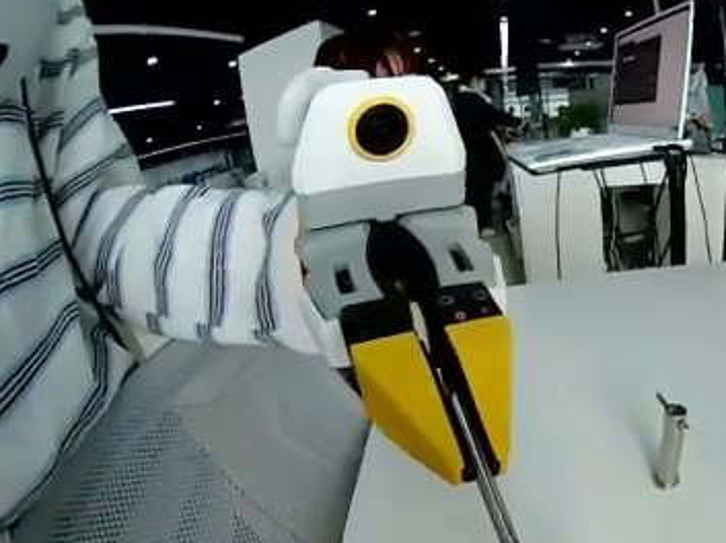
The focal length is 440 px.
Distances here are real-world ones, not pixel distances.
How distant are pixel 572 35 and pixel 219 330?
17.946 feet

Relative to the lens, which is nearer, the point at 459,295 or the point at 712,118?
the point at 459,295

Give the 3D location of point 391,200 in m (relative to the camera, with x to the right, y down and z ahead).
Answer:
(0.012, -0.031, 0.192)

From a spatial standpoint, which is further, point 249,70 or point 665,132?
point 249,70

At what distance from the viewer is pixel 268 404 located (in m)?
0.346

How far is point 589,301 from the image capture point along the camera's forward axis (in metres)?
0.482

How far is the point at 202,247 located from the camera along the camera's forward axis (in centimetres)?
29.1

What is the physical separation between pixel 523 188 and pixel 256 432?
203.0 centimetres

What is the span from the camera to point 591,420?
0.947ft

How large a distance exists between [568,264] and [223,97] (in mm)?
5003

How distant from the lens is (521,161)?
25.87 inches

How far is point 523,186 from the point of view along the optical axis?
6.777ft

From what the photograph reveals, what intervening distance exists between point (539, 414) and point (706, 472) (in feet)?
0.475

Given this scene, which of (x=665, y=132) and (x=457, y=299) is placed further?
(x=665, y=132)

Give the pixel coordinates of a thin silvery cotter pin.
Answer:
(488, 476)

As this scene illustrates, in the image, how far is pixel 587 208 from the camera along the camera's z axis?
1895 mm

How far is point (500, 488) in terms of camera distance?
0.845 ft

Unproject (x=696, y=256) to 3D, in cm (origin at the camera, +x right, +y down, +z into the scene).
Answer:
(152.9, -14.5, 162.4)
